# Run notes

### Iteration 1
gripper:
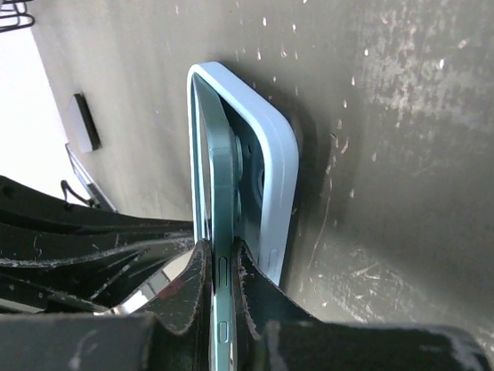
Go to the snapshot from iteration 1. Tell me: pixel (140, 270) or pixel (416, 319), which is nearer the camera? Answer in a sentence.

The closer one is pixel (416, 319).


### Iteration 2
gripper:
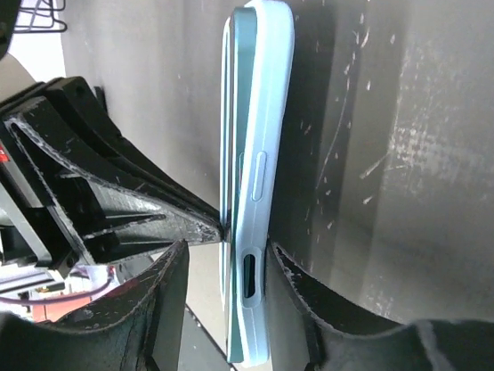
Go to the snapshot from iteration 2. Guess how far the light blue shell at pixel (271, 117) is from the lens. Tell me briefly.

12.0 centimeters, roughly.

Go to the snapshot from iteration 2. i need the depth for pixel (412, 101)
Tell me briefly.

Close to 11.0 centimeters.


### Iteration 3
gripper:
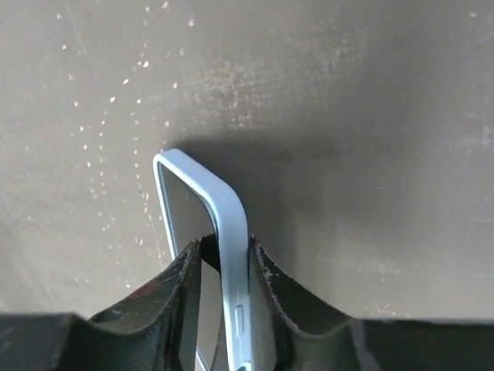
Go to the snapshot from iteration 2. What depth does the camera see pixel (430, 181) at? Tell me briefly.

About 10.8 centimeters.

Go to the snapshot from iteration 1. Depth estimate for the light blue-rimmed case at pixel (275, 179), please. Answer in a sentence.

It's roughly 11.4 centimeters from the lens.

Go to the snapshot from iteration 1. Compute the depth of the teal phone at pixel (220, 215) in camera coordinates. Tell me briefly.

Maybe 11.8 centimeters.

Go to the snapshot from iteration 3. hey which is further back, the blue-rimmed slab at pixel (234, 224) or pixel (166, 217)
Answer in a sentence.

Pixel (166, 217) is the farther one.

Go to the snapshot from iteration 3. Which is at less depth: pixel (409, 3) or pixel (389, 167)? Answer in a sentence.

Pixel (409, 3) is closer to the camera.

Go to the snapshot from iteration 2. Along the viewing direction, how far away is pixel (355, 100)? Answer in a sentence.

I'd say 12.7 centimeters.

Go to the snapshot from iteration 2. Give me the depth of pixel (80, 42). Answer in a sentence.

I'd say 51.1 centimeters.

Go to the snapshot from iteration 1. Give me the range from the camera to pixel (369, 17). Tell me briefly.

Somewhere near 8.8 centimeters.

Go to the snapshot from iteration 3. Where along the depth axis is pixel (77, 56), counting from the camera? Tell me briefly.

Estimated at 18.3 centimeters.

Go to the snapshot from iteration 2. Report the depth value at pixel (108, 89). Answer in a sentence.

Pixel (108, 89) sits about 41.8 centimeters away.

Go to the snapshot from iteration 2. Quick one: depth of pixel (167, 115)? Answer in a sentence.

I'd estimate 27.6 centimeters.

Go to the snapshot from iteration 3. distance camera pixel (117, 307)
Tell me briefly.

Roughly 7.8 centimeters from the viewpoint.

